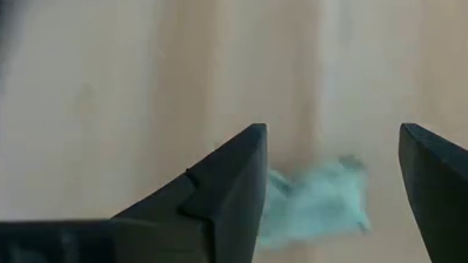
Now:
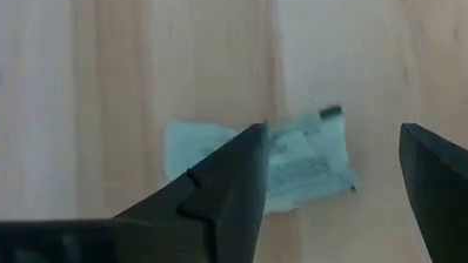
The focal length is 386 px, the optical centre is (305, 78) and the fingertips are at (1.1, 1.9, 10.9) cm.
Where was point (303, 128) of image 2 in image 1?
[328, 171]
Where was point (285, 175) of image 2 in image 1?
[308, 211]
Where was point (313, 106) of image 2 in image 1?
[338, 152]
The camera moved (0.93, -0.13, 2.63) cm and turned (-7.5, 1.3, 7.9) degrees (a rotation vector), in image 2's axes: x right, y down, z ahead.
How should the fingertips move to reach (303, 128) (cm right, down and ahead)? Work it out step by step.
Same point in image 1: (328, 171)
Lens distortion: small
Without the rotation = (328, 171) rotated by (7.5, -1.3, -7.9) degrees = (328, 116)
Disparity in x = 328 - 303 = 25 px
Pixels from centre = 328 - 305 = 23 px
Depth = (focal length * move right - pixels from centre * move ahead) / disparity = (386 * 0.93 - 23 * 2.63) / 25 = (358.98 - 60.49) / 25 = 298.49 / 25 = 11.9 cm
Right of the camera = (x - centre x) * depth / focal length = (303 - 305) * 11.9 / 386 = -0.1 cm
Down from the camera = (y - centre y) * depth / focal length = (128 - 78) * 11.9 / 386 = 1.5 cm
From the fingertips = (right, down, depth) - fingertips = (-0.1, 1.5, 11.9) - (1.1, 1.9, 10.9) = (-1.2, -0.4, 1.0) cm
Is that point where the fingertips would close? maybe
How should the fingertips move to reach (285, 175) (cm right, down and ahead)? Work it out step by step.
Same point in image 1: (308, 211)
Lens distortion: small
Without the rotation = (308, 211) rotated by (7.5, -1.3, -7.9) degrees = (314, 156)
Disparity in x = 314 - 285 = 29 px
Pixels from centre = 314 - 305 = 9 px
Depth = (focal length * move right - pixels from centre * move ahead) / disparity = (386 * 0.93 - 9 * 2.63) / 29 = (358.98 - 23.67) / 29 = 335.31 / 29 = 11.6 cm
Right of the camera = (x - centre x) * depth / focal length = (285 - 305) * 11.6 / 386 = -0.6 cm
Down from the camera = (y - centre y) * depth / focal length = (175 - 78) * 11.6 / 386 = 2.9 cm
From the fingertips = (right, down, depth) - fingertips = (-0.6, 2.9, 11.6) - (1.1, 1.9, 10.9) = (-1.7, 1.0, 0.7) cm
Is that point where the fingertips would close? maybe
